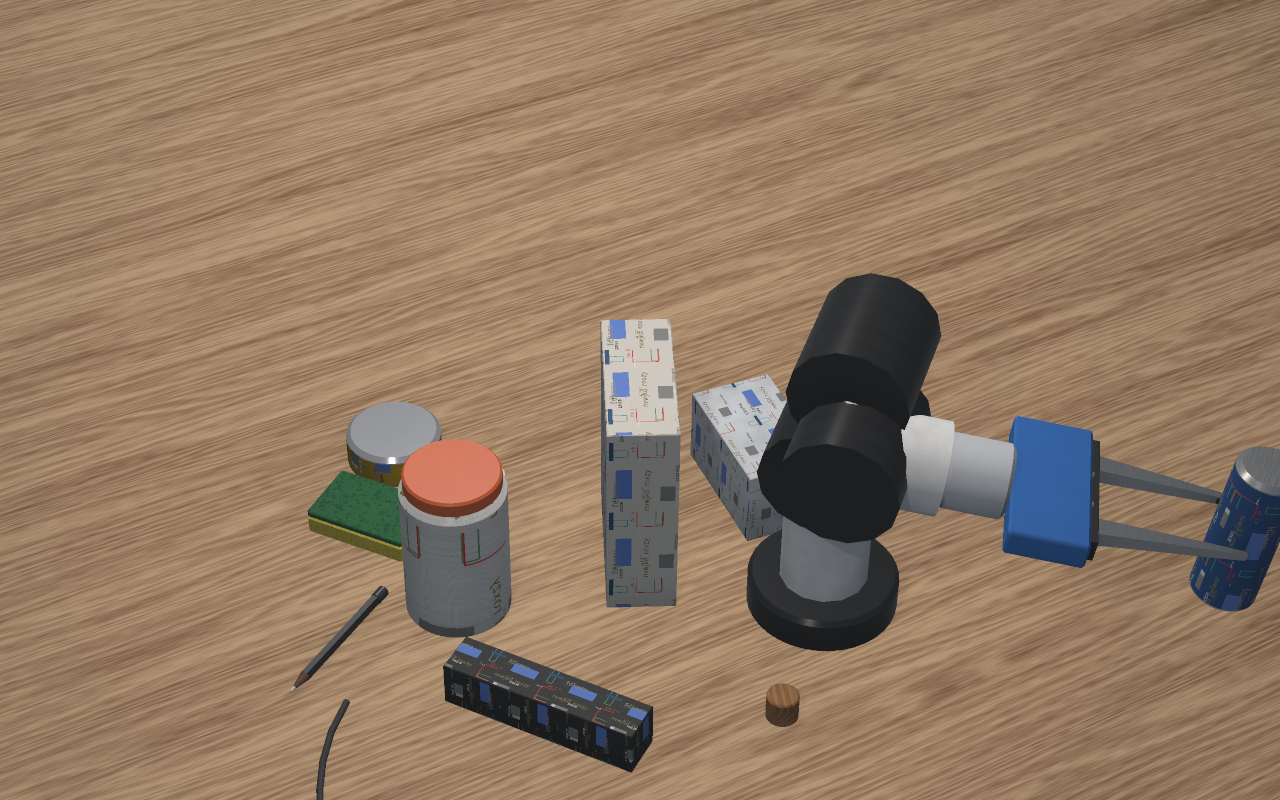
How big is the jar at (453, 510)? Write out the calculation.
Physical span ≈ 16.7 cm
Opposite edges: (450, 439), (459, 637)
Span in the image = sqrt((459 - 450)^2 + (637 - 439)^2) = 198 px
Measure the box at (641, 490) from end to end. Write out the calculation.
Physical span ≈ 24.1 cm
Opposite edges: (641, 320), (641, 606)
Span in the image = 606 - 320 = 286 px
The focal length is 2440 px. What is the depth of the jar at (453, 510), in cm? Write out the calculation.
Distance from the camera = focal length * physical span / span in the image = 2440 * 16.7 / 198 = 205.8 cm
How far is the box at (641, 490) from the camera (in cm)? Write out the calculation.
Distance from the camera = focal length * physical span / span in the image = 2440 * 24.1 / 286 = 205.6 cm
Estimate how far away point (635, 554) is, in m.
2.020
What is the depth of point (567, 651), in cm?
202.0
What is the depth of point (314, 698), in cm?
197.7
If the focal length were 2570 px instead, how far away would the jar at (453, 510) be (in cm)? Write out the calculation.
Distance from the camera = focal length * physical span / span in the image = 2570 * 16.7 / 198 = 216.8 cm
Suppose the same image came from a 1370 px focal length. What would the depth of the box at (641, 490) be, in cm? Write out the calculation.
Distance from the camera = focal length * physical span / span in the image = 1370 * 24.1 / 286 = 115.4 cm
